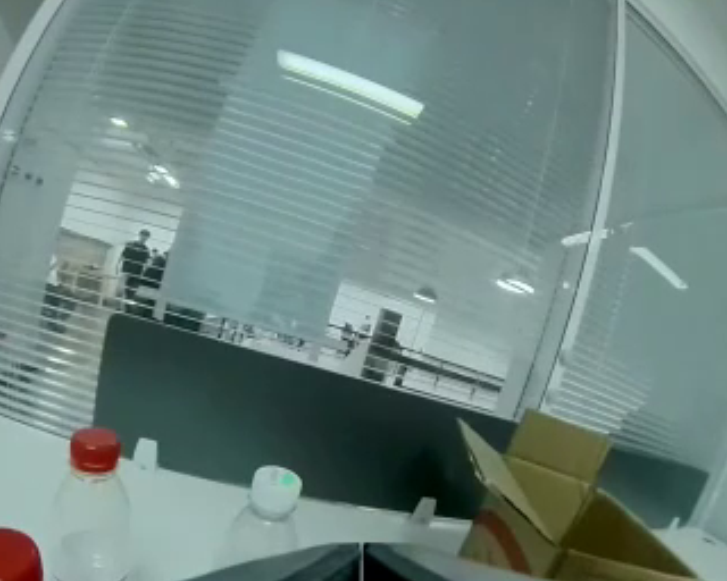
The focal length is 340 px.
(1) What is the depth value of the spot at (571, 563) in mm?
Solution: About 208 millimetres
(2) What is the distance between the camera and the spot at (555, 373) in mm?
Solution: About 691 millimetres
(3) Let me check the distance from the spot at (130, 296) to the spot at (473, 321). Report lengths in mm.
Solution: About 664 millimetres
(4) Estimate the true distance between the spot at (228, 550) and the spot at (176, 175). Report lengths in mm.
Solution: About 607 millimetres
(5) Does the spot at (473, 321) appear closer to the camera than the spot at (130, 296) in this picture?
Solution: No
